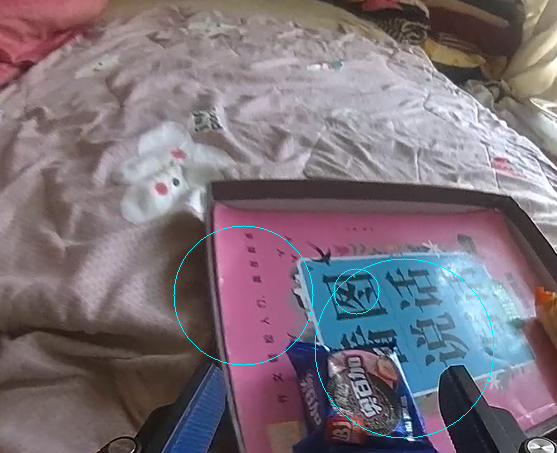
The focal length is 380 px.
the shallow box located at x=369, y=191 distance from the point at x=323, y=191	42 mm
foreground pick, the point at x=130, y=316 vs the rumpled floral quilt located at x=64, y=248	the point at x=130, y=316
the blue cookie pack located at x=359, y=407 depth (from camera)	172 mm
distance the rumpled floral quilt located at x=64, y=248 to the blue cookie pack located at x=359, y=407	206 mm
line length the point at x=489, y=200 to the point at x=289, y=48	524 mm
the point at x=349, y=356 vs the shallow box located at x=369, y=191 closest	the point at x=349, y=356
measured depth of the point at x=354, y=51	810 mm
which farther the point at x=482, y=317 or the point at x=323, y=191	the point at x=323, y=191
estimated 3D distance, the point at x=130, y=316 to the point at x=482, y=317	247 mm
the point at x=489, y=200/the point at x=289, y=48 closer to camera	the point at x=489, y=200
